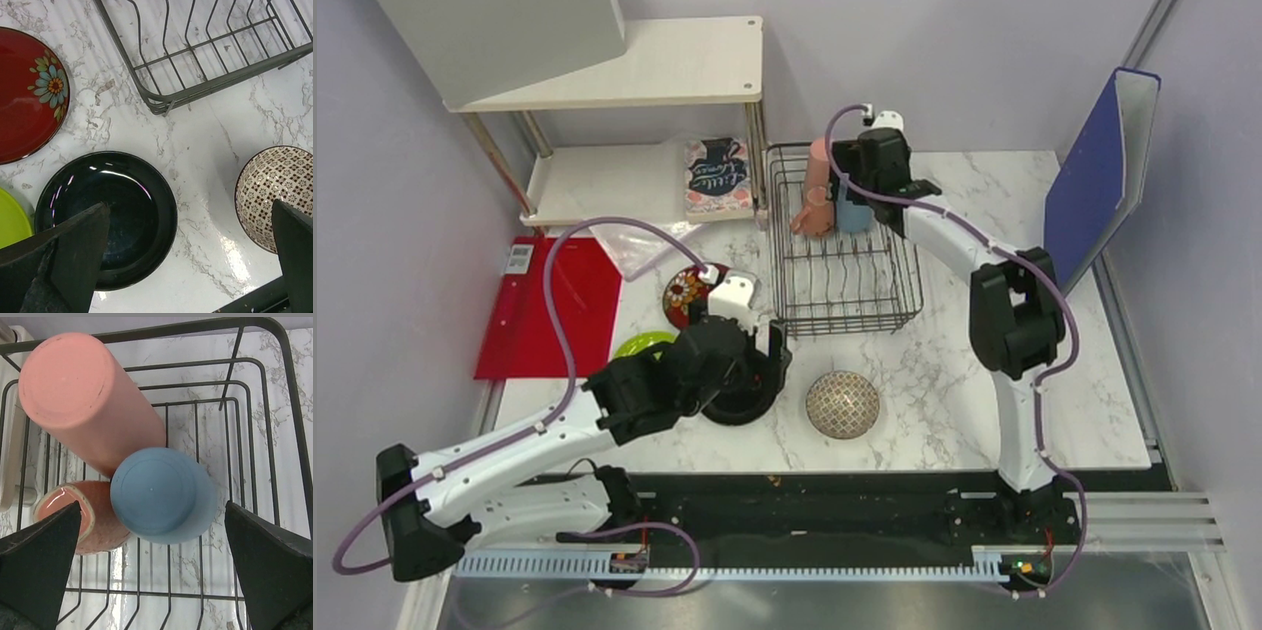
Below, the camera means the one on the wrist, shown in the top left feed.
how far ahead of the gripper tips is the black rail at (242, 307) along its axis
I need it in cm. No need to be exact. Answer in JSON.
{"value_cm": 1}

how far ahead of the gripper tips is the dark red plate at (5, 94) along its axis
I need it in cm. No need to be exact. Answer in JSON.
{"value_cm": 19}

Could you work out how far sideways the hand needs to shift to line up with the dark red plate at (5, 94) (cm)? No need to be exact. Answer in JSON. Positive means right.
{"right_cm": -21}

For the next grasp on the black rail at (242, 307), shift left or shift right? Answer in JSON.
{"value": "right"}

